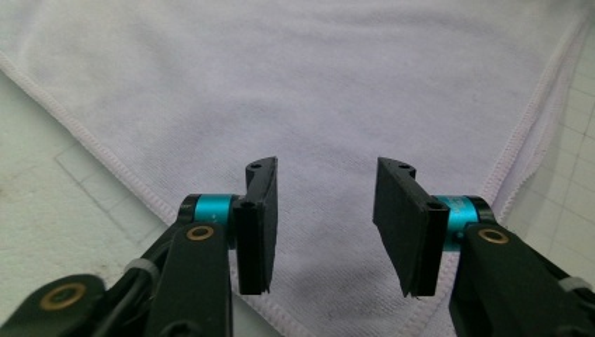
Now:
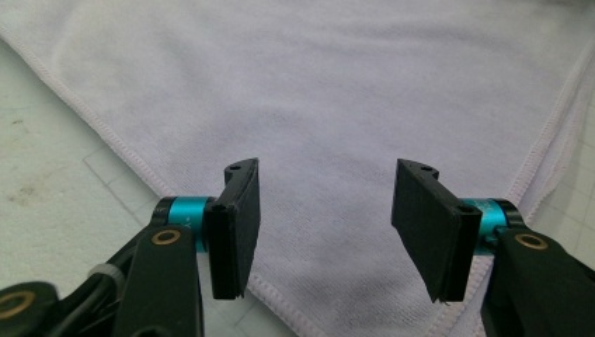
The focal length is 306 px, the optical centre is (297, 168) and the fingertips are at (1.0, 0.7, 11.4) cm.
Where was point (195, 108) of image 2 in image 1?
[171, 102]
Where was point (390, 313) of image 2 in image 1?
[370, 304]
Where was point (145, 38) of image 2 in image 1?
[118, 30]
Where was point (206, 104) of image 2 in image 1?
[182, 97]
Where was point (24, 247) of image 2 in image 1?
out of view
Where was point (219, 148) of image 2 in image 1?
[195, 141]
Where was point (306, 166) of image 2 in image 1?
[285, 157]
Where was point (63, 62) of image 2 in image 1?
[30, 57]
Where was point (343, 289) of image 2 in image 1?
[322, 281]
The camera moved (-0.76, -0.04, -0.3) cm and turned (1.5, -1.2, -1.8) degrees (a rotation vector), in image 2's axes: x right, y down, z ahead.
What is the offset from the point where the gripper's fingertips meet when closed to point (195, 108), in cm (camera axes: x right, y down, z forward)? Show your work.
In image 1: (171, 102)
Lens distortion: small
With the camera's turn undone = (171, 102) rotated by (-1.5, 1.2, 1.8) degrees = (181, 107)
Disparity in x = 181 - 195 = -14 px
Pixels from centre = 181 - 297 = -116 px
Depth = (focal length * move right - pixels from centre * move ahead) / disparity = (306 * (-0.76) - (-116) * (-0.3)) / (-14) = (-232.56 - 34.8) / (-14) = -267.36 / (-14) = 19.1 cm
Right of the camera = (x - centre x) * depth / focal length = (195 - 297) * 19.1 / 306 = -6.4 cm
Down from the camera = (y - centre y) * depth / focal length = (108 - 168) * 19.1 / 306 = -3.7 cm
From the fingertips = (right, down, depth) - fingertips = (-6.4, -3.7, 19.1) - (1.0, 0.7, 11.4) = (-7.4, -4.4, 7.7) cm
Would the fingertips close on that exact spot? no
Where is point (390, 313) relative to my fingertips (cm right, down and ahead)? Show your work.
In image 1: (370, 304)
Lens distortion: small
With the camera's turn undone = (370, 304) rotated by (-1.5, 1.2, 1.8) degrees = (373, 317)
Disparity in x = 373 - 390 = -17 px
Pixels from centre = 373 - 297 = 76 px
Depth = (focal length * move right - pixels from centre * move ahead) / disparity = (306 * (-0.76) - 76 * (-0.3)) / (-17) = (-232.56 - (-22.8)) / (-17) = -209.76 / (-17) = 12.3 cm
Right of the camera = (x - centre x) * depth / focal length = (390 - 297) * 12.3 / 306 = 3.7 cm
Down from the camera = (y - centre y) * depth / focal length = (313 - 168) * 12.3 / 306 = 5.8 cm
From the fingertips = (right, down, depth) - fingertips = (3.7, 5.8, 12.3) - (1.0, 0.7, 11.4) = (2.7, 5.1, 0.9) cm
Would the fingertips close on that exact spot? no
